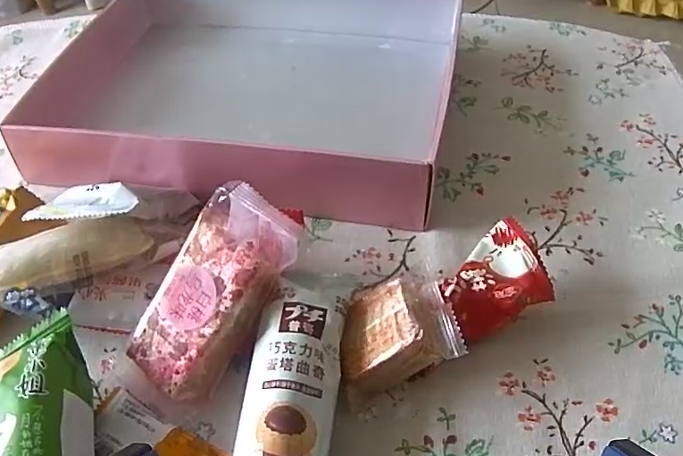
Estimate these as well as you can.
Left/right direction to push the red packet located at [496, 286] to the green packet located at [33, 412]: left.
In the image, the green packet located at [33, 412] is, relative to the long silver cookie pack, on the left.
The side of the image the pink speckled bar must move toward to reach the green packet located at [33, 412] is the left.
